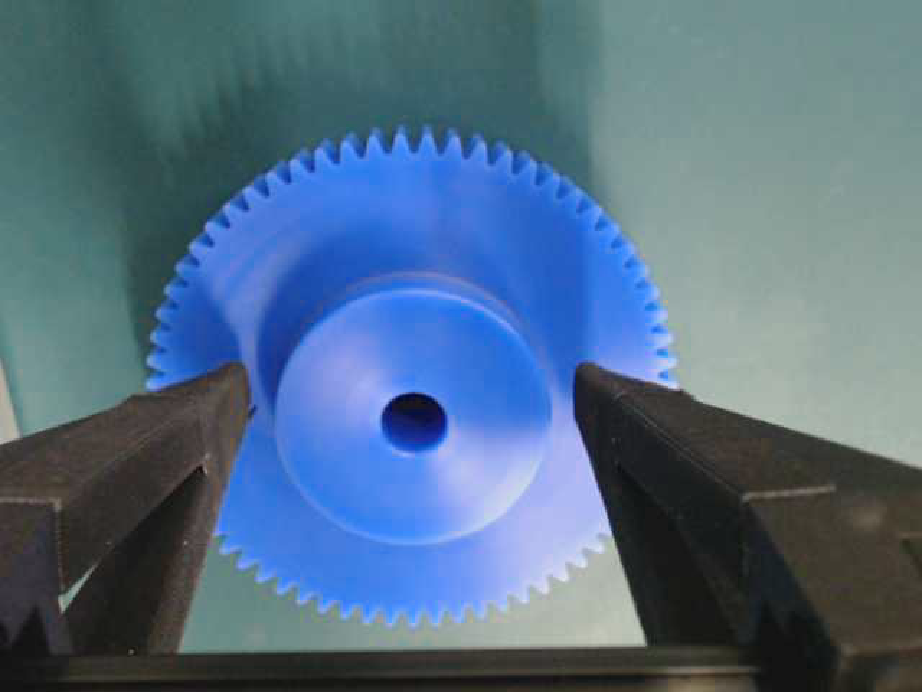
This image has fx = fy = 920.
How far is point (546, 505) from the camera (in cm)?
18.6
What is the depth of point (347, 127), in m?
0.18
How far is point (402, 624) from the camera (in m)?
0.21
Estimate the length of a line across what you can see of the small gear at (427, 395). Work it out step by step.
True span ≈ 10.2 cm
Opposite edges: (317, 147), (518, 598)
Span in pixels = sqrt((518 - 317)^2 + (598 - 147)^2) = 494 px
